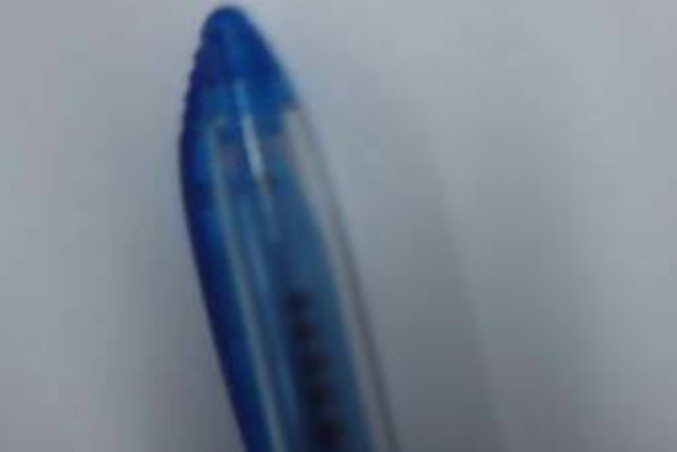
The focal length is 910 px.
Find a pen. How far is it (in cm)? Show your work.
Position in the image: (284, 306)
Endpoints: (227, 381), (368, 348)
Span in the image = sqrt((368 - 227)^2 + (381 - 348)^2) = 145 px
True span: about 1.7 cm
Depth = focal length * true span / span in the image = 910 * 1.7 / 145 = 10.7 cm
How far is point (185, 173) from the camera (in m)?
0.104
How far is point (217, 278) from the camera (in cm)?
10.4
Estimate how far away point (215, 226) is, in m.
0.103
